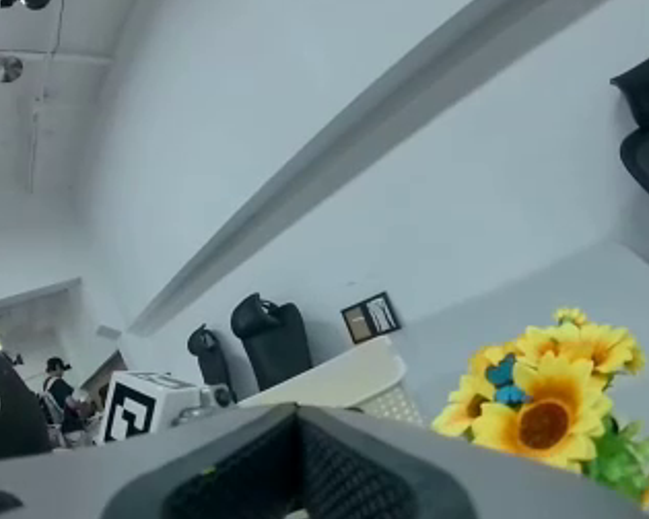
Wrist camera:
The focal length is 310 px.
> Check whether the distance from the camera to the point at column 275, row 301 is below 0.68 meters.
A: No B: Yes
A: No
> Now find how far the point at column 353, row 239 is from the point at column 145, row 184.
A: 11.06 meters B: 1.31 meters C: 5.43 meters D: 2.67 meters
B: 1.31 meters
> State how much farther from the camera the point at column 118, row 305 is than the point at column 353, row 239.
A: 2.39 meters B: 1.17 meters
B: 1.17 meters
